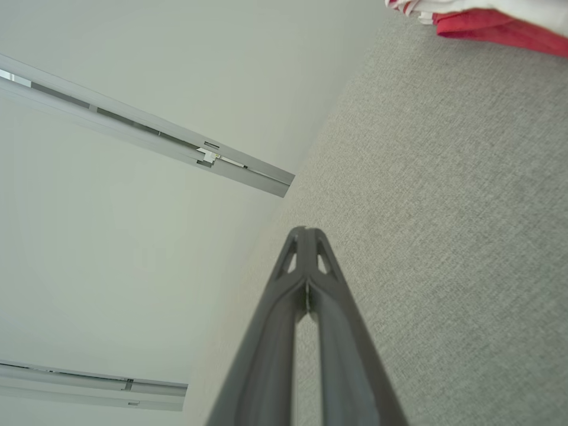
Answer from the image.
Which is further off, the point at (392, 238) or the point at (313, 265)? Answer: The point at (392, 238).
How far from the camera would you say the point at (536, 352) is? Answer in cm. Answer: 10.9 centimeters.
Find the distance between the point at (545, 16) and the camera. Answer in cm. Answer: 11.7 centimeters.
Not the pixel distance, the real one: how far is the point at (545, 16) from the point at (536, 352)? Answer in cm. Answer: 14.3 centimeters.
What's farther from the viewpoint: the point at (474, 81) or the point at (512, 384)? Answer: The point at (474, 81).
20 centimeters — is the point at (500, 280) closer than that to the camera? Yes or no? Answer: Yes.
